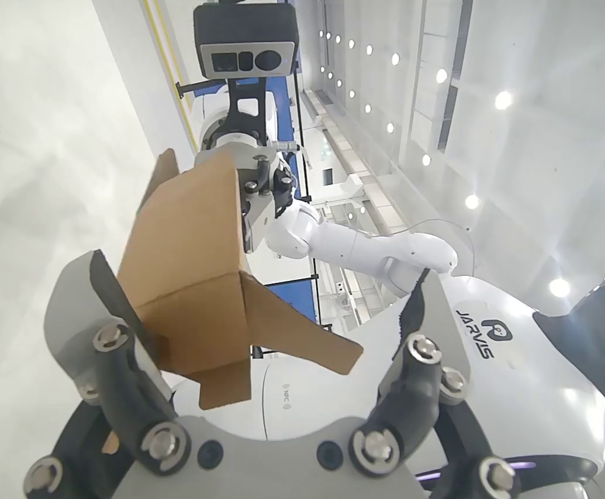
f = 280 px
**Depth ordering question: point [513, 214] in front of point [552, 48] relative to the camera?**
no

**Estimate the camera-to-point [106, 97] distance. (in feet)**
1.5

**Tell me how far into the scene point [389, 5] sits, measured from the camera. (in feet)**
17.6

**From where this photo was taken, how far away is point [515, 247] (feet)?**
13.8

